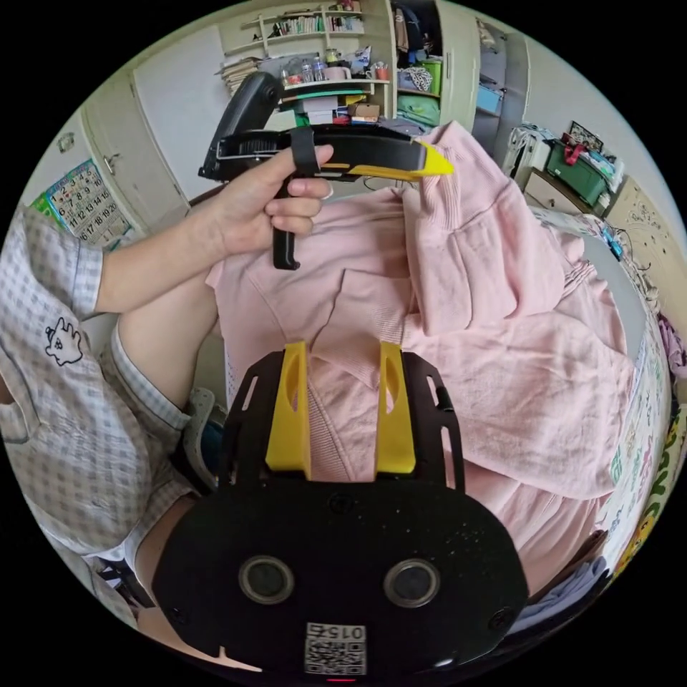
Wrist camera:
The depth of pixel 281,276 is 23.0 centimetres.
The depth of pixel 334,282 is 21.5 centimetres.
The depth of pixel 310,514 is 4.3 centimetres.
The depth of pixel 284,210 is 16.0 centimetres.
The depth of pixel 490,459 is 13.5 centimetres.
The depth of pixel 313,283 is 21.7 centimetres.
